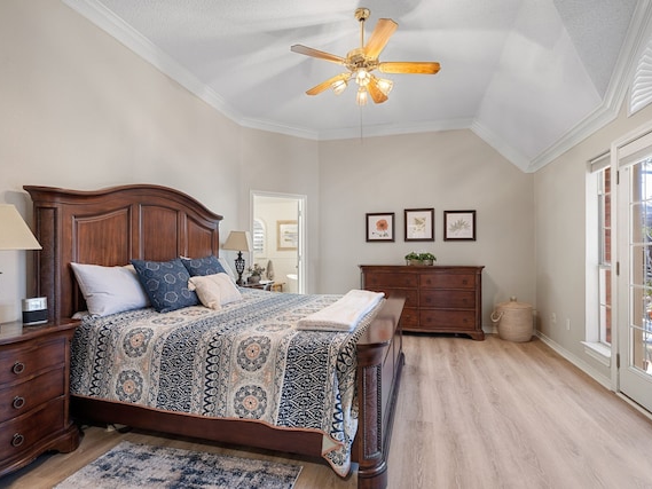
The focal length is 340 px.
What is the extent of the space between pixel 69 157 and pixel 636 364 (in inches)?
177

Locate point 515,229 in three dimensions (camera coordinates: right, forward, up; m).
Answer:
(2.66, 4.71, 0.21)

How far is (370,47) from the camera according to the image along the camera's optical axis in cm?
248

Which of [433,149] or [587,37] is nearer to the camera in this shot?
[587,37]

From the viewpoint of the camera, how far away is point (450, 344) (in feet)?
13.7

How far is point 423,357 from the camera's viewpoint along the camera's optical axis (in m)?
3.68

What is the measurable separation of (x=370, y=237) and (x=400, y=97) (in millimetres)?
2005

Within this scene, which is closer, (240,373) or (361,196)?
(240,373)

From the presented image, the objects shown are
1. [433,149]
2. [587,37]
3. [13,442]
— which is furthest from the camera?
[433,149]

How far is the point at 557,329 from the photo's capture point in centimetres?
389

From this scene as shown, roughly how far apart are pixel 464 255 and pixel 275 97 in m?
3.35

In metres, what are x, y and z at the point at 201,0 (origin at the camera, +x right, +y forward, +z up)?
(-0.93, 2.58, 1.83)

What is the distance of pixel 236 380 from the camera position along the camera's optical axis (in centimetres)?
180

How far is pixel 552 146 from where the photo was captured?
12.6 ft

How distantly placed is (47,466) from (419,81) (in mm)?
4366

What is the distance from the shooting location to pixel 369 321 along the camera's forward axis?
2.19 meters

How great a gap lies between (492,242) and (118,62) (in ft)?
15.6

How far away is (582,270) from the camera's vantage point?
3.32m

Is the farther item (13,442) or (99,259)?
(99,259)

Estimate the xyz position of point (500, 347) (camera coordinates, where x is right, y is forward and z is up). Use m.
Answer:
(2.09, 4.02, -1.24)

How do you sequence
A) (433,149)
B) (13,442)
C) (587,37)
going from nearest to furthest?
1. (13,442)
2. (587,37)
3. (433,149)

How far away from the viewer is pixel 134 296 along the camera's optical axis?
251 centimetres

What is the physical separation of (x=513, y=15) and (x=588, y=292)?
2.60m
